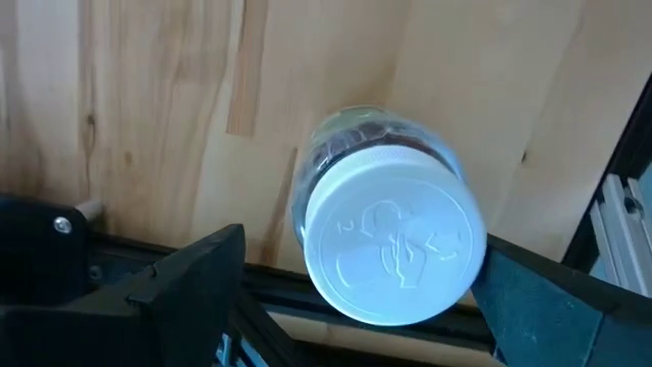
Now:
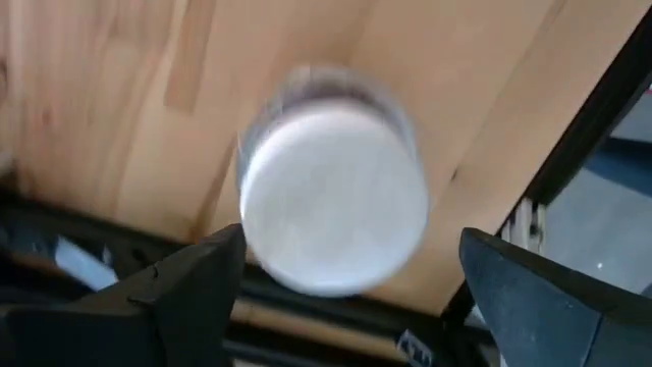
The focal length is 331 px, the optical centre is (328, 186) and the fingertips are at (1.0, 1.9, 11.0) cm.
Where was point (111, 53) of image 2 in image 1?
[178, 91]
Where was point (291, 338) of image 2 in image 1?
[373, 357]
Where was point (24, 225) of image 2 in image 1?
[116, 262]
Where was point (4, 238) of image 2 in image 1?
[99, 274]
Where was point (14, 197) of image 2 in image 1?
[104, 238]
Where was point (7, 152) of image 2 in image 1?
[96, 199]
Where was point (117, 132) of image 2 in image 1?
[187, 163]
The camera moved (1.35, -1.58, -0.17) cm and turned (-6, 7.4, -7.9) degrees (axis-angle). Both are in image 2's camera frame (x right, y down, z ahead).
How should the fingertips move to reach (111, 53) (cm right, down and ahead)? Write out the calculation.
Same point in image 1: (178, 91)
Lens distortion: small
Without the rotation = (178, 91) rotated by (6, -7.4, 7.9) degrees = (134, 18)
Shift in y = 18 − 53 = -35 px
Pixels from centre = 18 − 186 = -168 px
Depth = (focal length × move down − pixels from centre × move ahead) / shift = (331 × (-1.58) − (-168) × (-0.17)) / (-35) = (-522.98 − 28.56) / (-35) = -551.54 / (-35) = 15.8 cm
Right of the camera ≈ -10.5 cm
Down from the camera ≈ -6.4 cm
Offset = (right, down, depth) − fingertips = (-10.5, -6.4, 15.8) − (1.0, 1.9, 11.0) = (-11.5, -8.3, 4.8) cm
Between the fingers? no
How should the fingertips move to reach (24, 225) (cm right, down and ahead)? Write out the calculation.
Same point in image 1: (116, 262)
Lens distortion: small
Without the rotation = (116, 262) rotated by (6, -7.4, 7.9) degrees = (47, 197)
Shift in y = 197 − 225 = -28 px
Pixels from centre = 197 − 186 = 11 px
Depth = (focal length × move down − pixels from centre × move ahead) / shift = (331 × (-1.58) − 11 × (-0.17)) / (-28) = (-522.98 − (-1.87)) / (-28) = -521.11 / (-28) = 18.6 cm
Right of the camera ≈ -17.3 cm
Down from the camera ≈ 2.2 cm
Offset = (right, down, depth) − fingertips = (-17.3, 2.2, 18.6) − (1.0, 1.9, 11.0) = (-18.3, 0.3, 7.6) cm
Between the fingers? no
